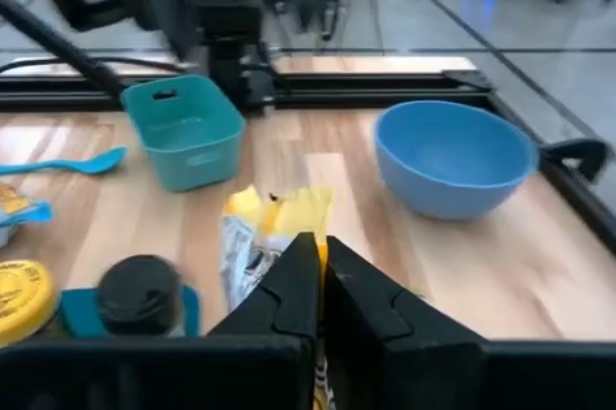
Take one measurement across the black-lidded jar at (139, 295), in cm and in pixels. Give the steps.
Real size ≈ 4.3 cm
Endpoints: (97, 295), (180, 295)
Size in pixels = 180 − 97 = 83 px
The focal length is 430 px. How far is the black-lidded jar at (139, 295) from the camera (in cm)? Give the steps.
Depth = focal length × real size / size in pixels = 430 × 4.3 / 83 = 22.3 cm
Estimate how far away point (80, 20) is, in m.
0.21
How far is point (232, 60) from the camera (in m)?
0.55
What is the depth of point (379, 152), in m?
0.40
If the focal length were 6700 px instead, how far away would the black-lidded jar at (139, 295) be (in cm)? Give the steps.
Depth = focal length × real size / size in pixels = 6700 × 4.3 / 83 = 347.1 cm
